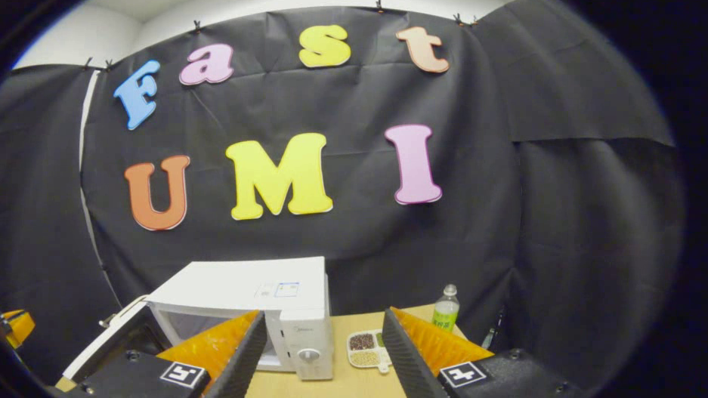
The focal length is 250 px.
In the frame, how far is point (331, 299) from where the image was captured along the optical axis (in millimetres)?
821

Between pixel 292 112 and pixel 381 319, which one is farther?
pixel 292 112

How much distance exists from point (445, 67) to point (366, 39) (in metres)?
0.34

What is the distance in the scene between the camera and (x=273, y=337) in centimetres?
38.6

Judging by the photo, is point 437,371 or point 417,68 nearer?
point 437,371

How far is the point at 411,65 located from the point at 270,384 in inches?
48.33

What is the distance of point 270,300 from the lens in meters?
0.41

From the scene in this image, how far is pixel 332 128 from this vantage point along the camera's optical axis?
2.647 ft

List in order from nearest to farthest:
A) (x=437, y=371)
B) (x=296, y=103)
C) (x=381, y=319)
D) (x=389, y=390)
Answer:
1. (x=437, y=371)
2. (x=389, y=390)
3. (x=381, y=319)
4. (x=296, y=103)

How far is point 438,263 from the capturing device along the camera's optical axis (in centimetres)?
84.7

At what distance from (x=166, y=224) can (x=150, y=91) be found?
2.146 ft

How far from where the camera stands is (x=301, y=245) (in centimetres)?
80.4

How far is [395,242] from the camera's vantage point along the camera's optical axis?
2.715ft

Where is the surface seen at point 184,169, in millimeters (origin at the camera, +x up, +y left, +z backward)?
(136, 599, -717)

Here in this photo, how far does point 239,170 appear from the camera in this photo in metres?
0.78

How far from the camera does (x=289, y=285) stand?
481mm

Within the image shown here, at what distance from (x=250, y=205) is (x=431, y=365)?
0.81m

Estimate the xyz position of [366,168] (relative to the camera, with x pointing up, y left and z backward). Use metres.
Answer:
(0.115, -0.045, -0.814)

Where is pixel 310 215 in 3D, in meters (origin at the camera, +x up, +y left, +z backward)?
(-0.063, 0.144, -0.807)

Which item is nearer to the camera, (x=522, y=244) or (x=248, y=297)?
(x=248, y=297)

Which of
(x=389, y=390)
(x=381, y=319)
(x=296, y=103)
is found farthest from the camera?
(x=296, y=103)

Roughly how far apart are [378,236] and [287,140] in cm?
48.8

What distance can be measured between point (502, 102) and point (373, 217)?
0.80m
